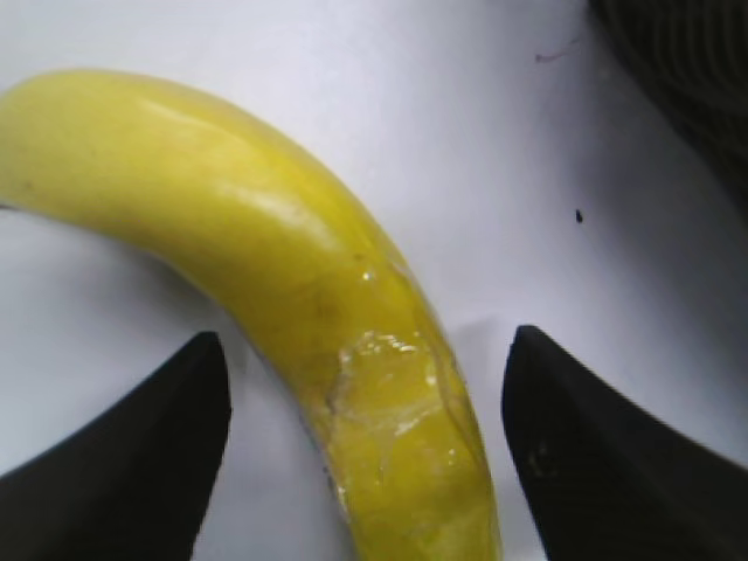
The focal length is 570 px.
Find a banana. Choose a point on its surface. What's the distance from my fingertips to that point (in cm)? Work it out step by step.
Where the fingertips would meet: pixel (371, 379), depth ≈ 12.1 cm
Banana: pixel (281, 270), depth ≈ 10.0 cm
Ahead = object depth - fingertip depth = 10.0 - 12.1 = -2.1 cm
Right of the fingertips ≈ -1.5 cm
Down from the fingertips ≈ -2.3 cm
Total distance = √(ahead² + right² + down²) = √((-2.1)² + (-1.5)² + (-2.3)²) = 3.5 cm
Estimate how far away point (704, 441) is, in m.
0.14
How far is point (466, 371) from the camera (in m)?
0.14
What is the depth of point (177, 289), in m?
0.13
